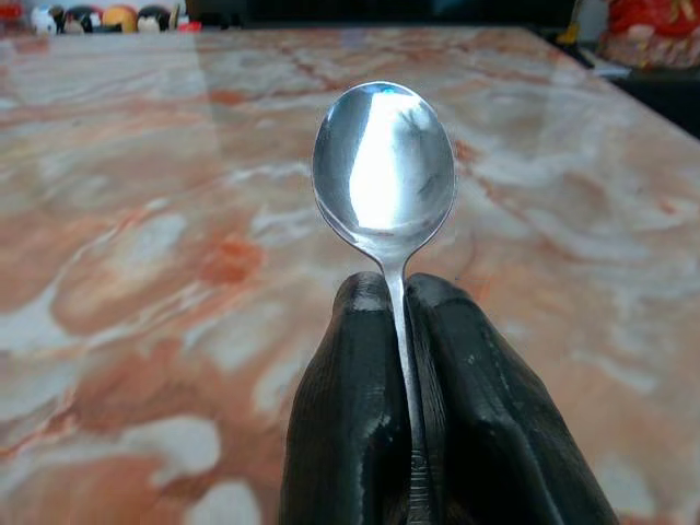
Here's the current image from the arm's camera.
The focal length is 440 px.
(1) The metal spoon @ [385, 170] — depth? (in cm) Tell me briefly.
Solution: Depth: 12.2 cm.
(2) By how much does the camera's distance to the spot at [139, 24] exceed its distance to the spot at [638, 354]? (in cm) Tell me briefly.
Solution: 112.5 cm more distance.
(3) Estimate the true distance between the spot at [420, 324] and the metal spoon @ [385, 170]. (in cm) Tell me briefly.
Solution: ~5.6 cm
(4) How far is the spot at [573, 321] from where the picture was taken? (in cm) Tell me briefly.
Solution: Depth: 19.9 cm.
